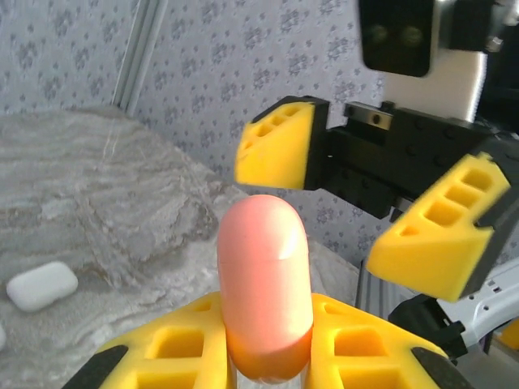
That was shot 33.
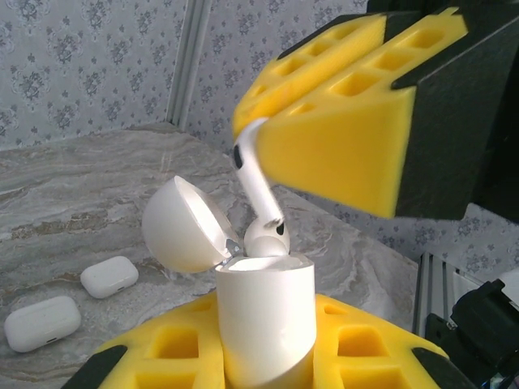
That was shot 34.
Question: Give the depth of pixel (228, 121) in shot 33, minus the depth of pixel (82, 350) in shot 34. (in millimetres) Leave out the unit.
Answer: 459

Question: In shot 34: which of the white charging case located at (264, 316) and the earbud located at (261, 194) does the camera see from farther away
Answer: earbud

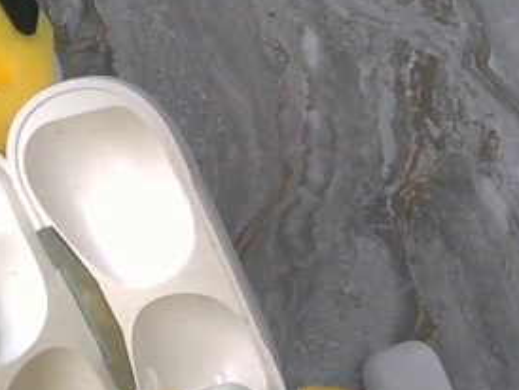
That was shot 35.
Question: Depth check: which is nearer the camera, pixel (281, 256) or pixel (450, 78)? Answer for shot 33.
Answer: pixel (281, 256)

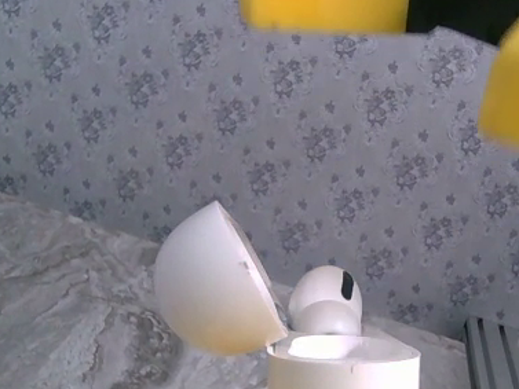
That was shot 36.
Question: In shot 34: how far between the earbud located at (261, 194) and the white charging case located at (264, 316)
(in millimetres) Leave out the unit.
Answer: 31

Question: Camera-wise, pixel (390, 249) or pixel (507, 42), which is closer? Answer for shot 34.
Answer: pixel (507, 42)

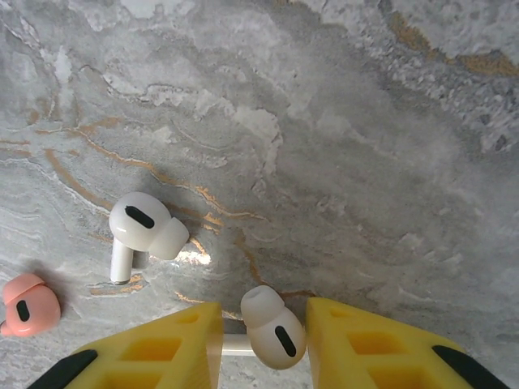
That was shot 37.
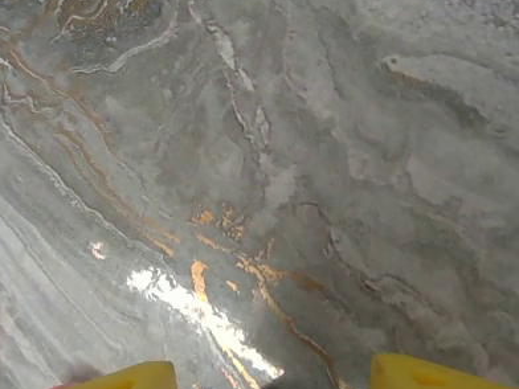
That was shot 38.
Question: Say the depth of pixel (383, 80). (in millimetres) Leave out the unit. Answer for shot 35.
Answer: 500

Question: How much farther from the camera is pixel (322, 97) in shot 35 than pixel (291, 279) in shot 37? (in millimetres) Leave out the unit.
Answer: 384

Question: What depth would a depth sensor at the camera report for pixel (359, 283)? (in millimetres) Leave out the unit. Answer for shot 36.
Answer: 704

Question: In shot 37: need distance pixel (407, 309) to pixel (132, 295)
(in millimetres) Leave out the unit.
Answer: 87

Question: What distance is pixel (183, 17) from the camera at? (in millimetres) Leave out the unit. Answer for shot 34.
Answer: 767

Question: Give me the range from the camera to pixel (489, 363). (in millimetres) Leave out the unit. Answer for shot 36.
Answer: 585

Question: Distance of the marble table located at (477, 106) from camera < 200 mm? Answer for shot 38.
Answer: Yes.

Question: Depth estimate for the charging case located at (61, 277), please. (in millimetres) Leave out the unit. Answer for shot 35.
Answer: 96

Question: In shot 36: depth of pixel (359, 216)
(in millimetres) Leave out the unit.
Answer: 678

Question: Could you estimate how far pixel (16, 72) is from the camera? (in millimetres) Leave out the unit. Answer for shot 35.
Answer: 106

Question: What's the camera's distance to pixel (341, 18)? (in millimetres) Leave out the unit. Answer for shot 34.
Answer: 120

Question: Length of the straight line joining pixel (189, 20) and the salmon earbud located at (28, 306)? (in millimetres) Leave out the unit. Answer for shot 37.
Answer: 104

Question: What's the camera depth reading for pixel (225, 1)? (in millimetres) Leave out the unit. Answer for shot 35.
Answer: 487

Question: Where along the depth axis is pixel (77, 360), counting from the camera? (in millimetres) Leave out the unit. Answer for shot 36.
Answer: 473

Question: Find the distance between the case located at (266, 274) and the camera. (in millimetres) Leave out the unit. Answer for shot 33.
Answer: 65

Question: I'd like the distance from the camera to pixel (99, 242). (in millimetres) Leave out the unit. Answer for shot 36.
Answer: 658

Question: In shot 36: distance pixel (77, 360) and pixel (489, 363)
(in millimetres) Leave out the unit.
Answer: 436

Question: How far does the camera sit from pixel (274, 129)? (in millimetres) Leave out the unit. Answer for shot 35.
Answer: 454

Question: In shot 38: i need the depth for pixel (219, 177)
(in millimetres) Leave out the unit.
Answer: 114

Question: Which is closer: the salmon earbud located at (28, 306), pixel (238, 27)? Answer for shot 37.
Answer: pixel (238, 27)

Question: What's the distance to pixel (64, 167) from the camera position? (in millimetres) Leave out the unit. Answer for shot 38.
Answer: 129

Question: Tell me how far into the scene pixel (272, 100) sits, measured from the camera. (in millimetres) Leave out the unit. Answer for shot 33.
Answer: 721

